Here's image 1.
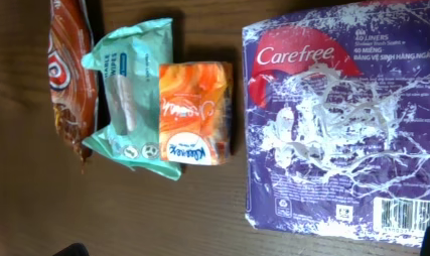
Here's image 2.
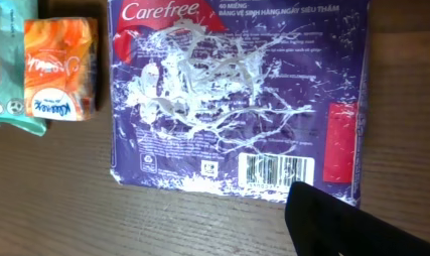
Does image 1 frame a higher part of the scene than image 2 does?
Yes.
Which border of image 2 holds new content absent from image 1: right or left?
Right.
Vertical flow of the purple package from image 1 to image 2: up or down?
Up.
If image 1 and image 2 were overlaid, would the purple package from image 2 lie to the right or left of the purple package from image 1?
Left.
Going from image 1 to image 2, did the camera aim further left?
No.
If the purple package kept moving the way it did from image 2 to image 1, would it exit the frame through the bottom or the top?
The bottom.
